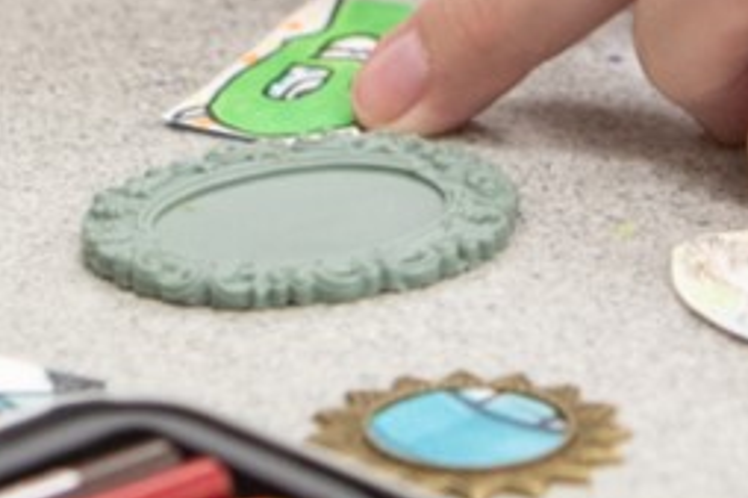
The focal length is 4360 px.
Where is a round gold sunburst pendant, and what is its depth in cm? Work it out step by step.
Location: (475, 434)
Edge pixels: (313, 425), (622, 440)
Size in the image = sqrt((622 - 313)^2 + (440 - 425)^2) = 309 px
True size: about 3.4 cm
Distance from the camera = focal length * true size / size in the image = 4360 * 3.4 / 309 = 48.0 cm
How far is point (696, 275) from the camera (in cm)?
51.7
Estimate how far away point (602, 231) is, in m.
0.533
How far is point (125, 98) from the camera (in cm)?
56.9
